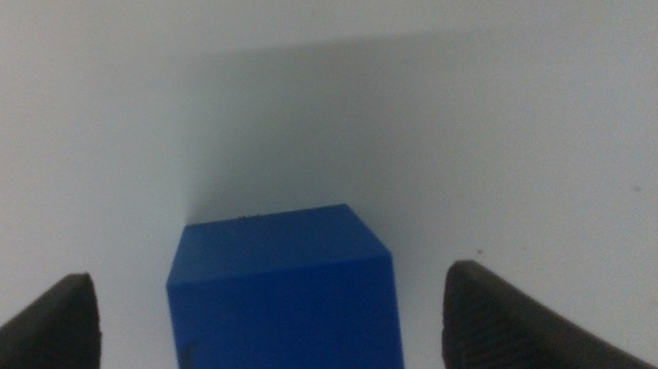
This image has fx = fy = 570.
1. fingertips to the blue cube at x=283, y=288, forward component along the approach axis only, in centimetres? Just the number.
1.5
